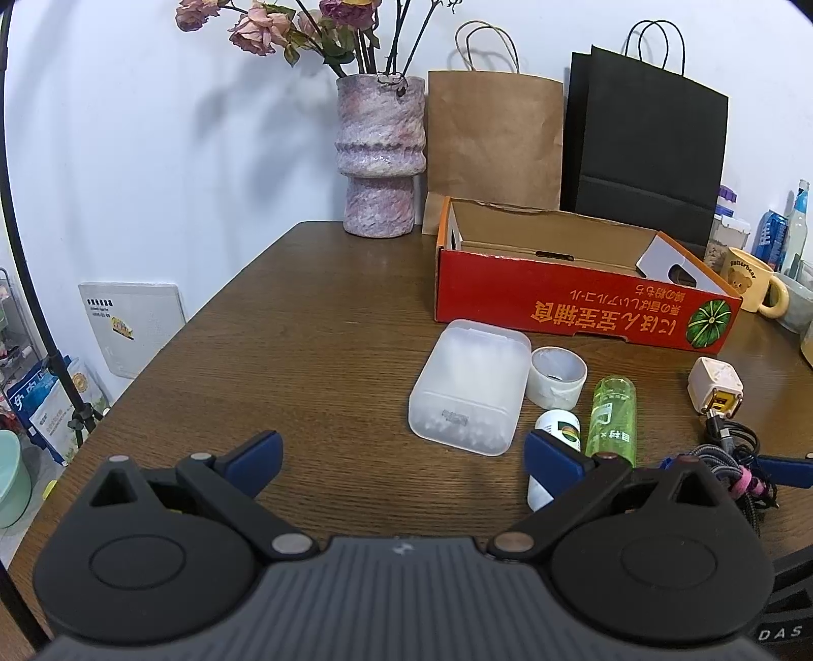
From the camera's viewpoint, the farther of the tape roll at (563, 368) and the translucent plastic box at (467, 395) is the tape roll.
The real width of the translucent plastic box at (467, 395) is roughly sixty-two millimetres.
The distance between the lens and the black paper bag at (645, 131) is three hundred ninety-nine millimetres.
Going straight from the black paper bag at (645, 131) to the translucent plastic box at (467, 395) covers four hundred eighty-eight millimetres.
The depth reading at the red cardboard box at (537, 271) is two hundred ninety-nine millimetres.
